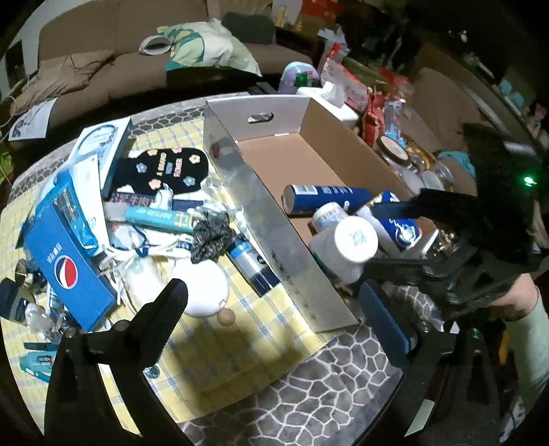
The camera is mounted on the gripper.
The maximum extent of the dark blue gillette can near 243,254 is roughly 80 mm.
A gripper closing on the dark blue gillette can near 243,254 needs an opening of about 35 mm.
